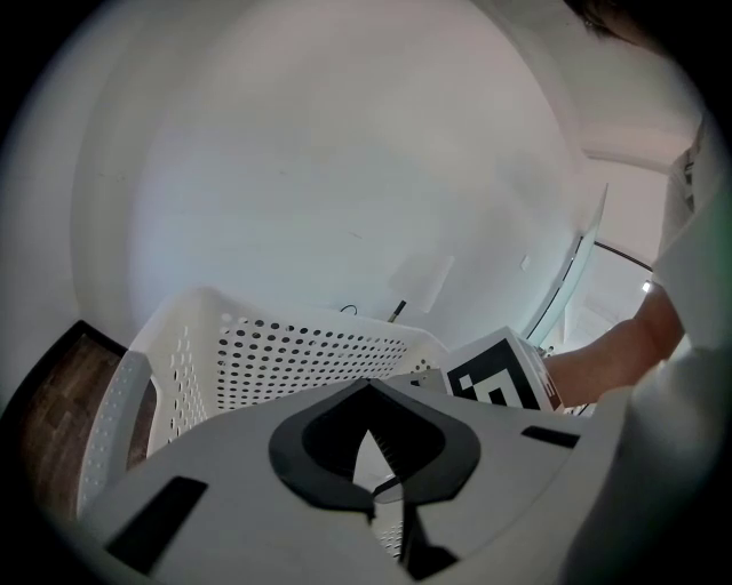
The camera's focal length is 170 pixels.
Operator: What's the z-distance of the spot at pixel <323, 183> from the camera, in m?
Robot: Approximately 0.451 meters
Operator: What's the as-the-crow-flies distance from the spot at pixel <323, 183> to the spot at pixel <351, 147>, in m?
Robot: Approximately 0.139 meters
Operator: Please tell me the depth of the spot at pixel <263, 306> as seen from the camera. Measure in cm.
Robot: Approximately 14.9 centimeters
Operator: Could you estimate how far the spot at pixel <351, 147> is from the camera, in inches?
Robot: Approximately 16.6 inches
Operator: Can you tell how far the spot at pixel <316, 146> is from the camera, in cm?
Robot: Approximately 39.5 centimeters
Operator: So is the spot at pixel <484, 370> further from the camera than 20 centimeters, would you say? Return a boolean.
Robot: False
